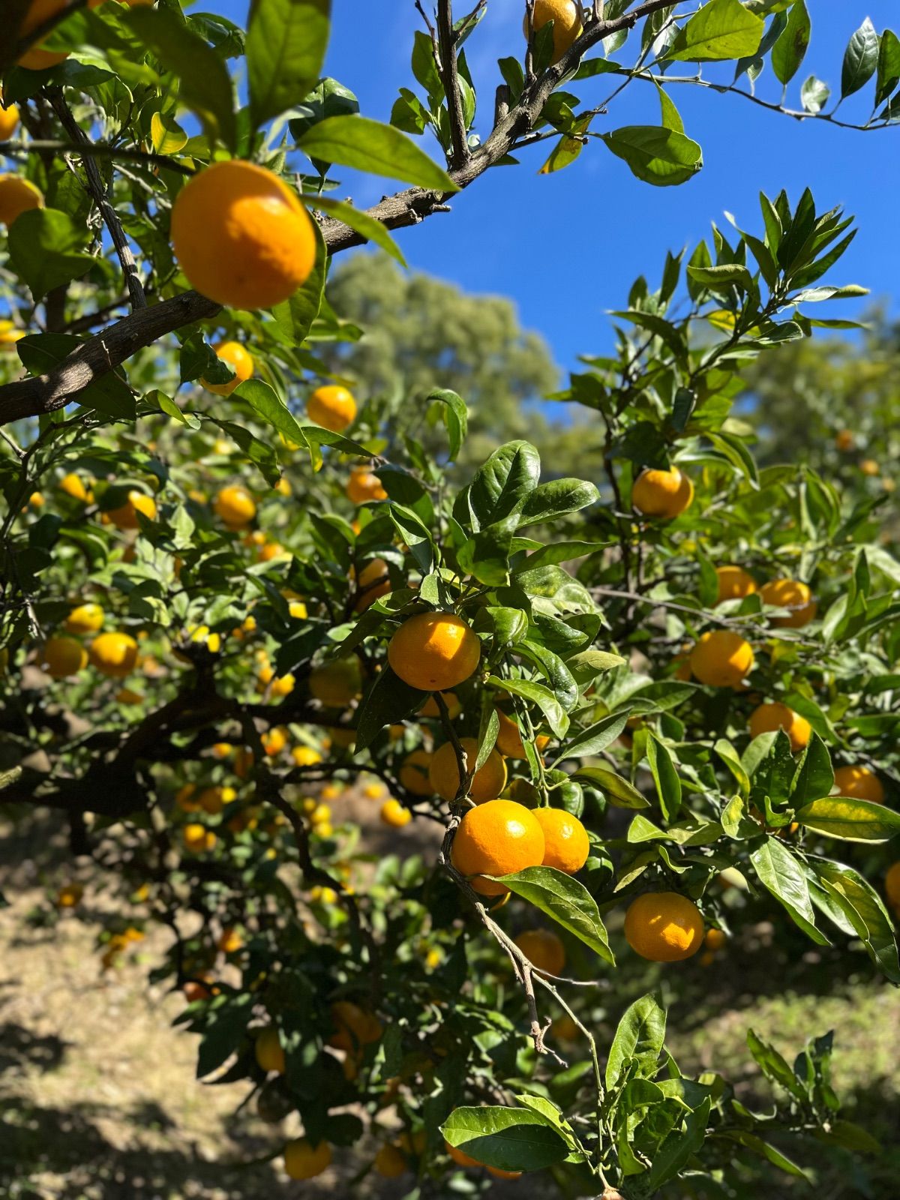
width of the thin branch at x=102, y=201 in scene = 8 millimetres
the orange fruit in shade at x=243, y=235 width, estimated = 61 millimetres
